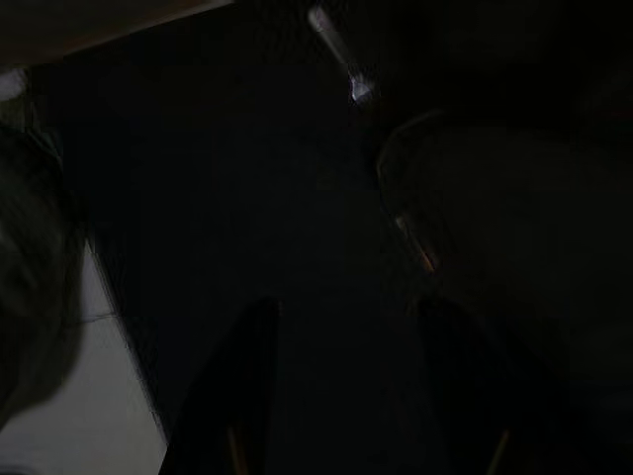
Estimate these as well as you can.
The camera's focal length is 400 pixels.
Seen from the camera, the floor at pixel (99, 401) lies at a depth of 29.9 in.
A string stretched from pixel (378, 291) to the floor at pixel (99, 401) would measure 22.2 in.
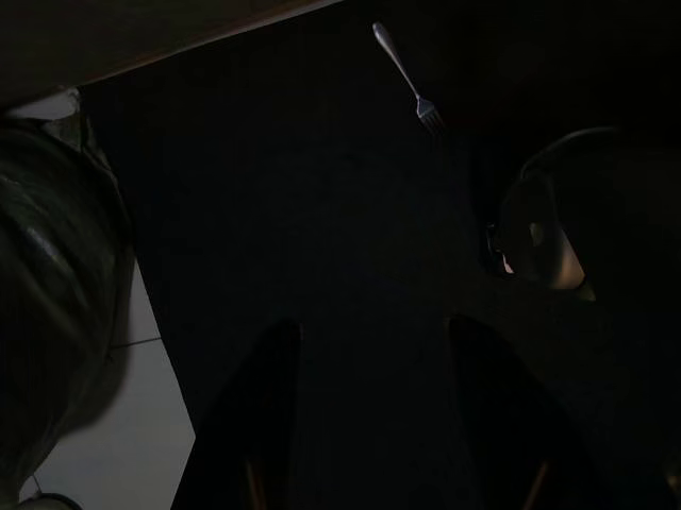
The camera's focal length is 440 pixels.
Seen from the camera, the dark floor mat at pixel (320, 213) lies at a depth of 25.5 in.
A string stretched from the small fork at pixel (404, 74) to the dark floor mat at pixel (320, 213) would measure 8.8 in.
